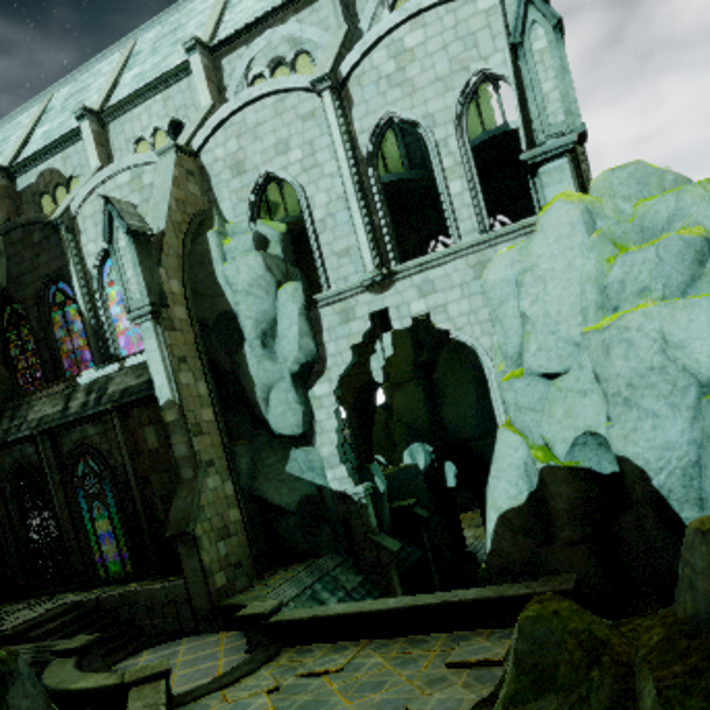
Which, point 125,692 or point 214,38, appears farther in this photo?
point 214,38

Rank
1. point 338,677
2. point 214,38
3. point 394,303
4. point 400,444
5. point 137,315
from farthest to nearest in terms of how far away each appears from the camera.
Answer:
point 400,444, point 214,38, point 394,303, point 137,315, point 338,677

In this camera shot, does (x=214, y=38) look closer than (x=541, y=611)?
No

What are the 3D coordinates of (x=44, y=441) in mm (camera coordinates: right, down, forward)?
(-10746, 3047, 22040)

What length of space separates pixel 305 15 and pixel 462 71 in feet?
28.4

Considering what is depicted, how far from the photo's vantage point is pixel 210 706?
12.3m

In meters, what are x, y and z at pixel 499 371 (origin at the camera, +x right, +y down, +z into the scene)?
(3.30, 0.48, 15.63)

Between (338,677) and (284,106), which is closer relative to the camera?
(338,677)

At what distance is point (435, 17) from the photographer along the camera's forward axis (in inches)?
840

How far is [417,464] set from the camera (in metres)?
32.0

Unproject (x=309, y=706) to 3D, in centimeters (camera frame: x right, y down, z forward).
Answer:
(-83, 643, 1124)

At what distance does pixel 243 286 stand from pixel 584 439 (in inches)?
492

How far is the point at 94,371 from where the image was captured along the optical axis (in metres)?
23.0

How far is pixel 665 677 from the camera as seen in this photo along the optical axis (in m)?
5.68

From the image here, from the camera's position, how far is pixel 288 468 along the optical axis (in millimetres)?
22194

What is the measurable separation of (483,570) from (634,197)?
27.7 ft

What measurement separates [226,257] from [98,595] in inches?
467

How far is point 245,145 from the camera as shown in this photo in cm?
2381

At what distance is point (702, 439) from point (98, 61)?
3498 cm

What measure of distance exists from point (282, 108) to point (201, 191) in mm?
3925

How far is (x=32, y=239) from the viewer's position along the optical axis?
90.2 ft

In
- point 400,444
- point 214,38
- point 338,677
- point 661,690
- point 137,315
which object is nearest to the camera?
point 661,690

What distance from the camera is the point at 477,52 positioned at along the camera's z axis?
2089cm
